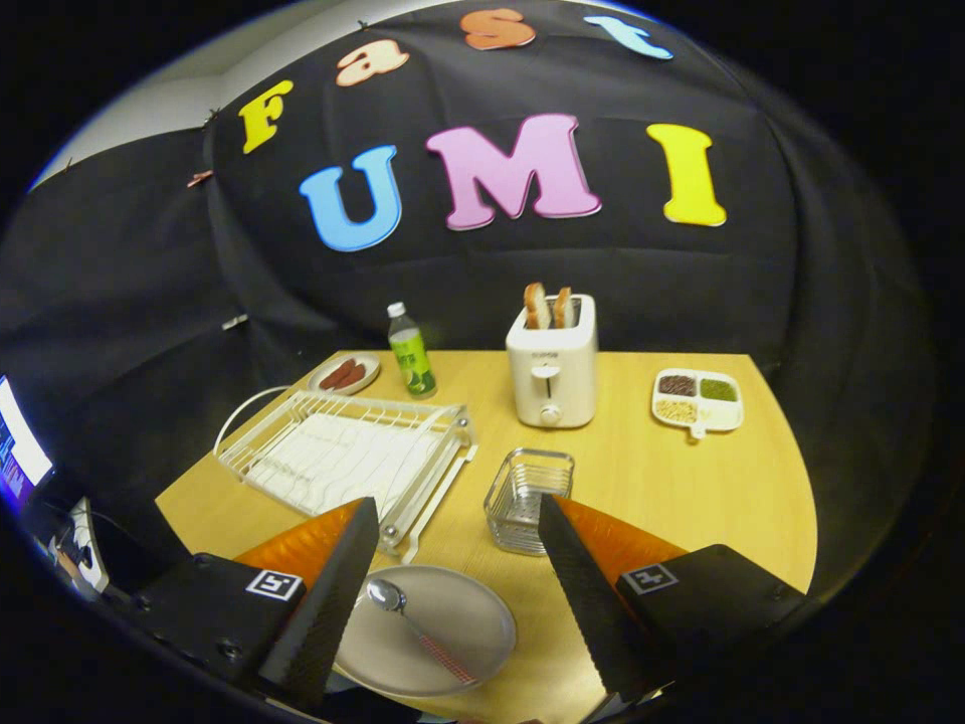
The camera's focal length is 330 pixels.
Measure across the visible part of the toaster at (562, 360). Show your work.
True size ~ 11.8 cm
Opposite edges: (510, 364), (595, 359)
Size in pixels = sqrt((595 - 510)**2 + (364 - 359)**2) = 85 px
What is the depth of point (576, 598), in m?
0.082
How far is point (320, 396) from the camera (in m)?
0.591
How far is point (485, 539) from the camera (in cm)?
32.9
